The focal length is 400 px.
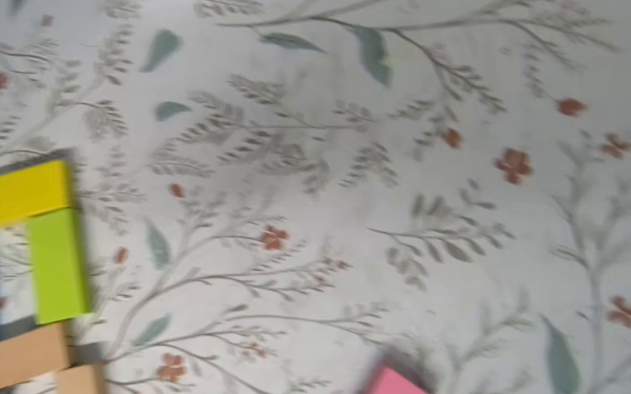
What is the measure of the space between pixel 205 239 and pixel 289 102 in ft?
0.299

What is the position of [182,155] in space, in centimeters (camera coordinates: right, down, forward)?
(-8.2, -2.4, 23.5)

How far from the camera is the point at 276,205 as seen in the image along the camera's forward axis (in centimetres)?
23.3

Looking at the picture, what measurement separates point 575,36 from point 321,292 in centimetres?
18.5

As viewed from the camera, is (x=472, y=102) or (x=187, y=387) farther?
(x=472, y=102)

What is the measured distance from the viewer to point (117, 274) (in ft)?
0.722

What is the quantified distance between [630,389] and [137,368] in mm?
244

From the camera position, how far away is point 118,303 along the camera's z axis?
21.7cm

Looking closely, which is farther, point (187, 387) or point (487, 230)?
point (487, 230)

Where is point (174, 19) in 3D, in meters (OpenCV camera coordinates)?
(-0.092, -0.108, 0.250)

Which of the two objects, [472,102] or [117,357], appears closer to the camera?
[117,357]

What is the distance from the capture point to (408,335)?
0.225 meters

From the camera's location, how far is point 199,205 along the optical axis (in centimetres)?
23.0

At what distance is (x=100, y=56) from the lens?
24.4cm

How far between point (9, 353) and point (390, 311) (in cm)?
21.7

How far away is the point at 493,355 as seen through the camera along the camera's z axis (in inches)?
8.89

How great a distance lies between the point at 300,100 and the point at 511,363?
6.61 inches

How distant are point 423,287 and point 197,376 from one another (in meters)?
0.131

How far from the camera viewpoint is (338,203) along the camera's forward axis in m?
0.235

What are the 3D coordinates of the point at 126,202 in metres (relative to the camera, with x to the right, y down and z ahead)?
(-0.117, 0.003, 0.228)

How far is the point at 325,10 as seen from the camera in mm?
255
